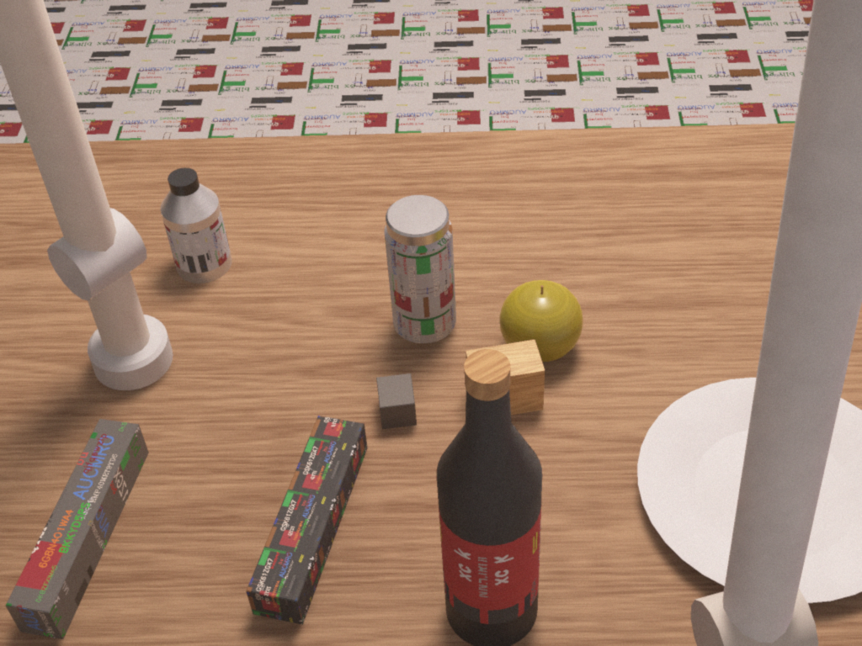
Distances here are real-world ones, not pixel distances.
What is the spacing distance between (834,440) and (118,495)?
2.118 ft

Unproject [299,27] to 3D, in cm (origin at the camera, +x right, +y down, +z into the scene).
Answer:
(-33.4, -75.0, 303.6)

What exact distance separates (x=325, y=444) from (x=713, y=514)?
34.6cm

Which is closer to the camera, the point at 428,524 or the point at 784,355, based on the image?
the point at 784,355

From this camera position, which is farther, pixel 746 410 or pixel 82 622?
pixel 746 410

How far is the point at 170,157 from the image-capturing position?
56.33 inches

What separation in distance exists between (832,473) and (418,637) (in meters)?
0.396

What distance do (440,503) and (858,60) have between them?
1.549 ft

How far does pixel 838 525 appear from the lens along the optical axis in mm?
1027

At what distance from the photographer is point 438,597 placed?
100.1 centimetres

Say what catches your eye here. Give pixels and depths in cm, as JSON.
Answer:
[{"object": "box", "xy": [78, 530], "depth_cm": 101.2}]

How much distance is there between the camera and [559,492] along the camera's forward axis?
106.9cm

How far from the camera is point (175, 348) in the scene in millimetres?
1213

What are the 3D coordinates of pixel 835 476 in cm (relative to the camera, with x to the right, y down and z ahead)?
(35.9, 13.6, 106.3)

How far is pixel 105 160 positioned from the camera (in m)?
1.433

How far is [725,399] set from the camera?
1.117 m

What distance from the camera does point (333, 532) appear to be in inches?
40.94

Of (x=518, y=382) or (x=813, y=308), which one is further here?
(x=518, y=382)
